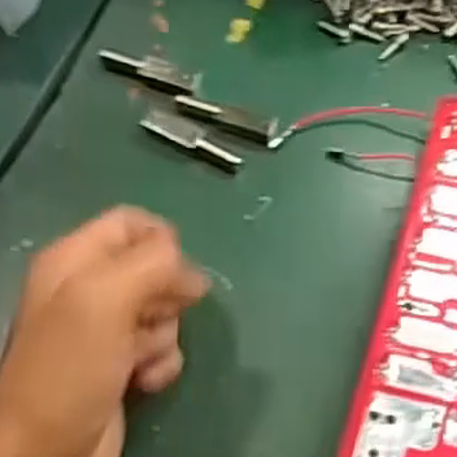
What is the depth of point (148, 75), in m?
0.405
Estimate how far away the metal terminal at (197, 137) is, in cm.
40.0
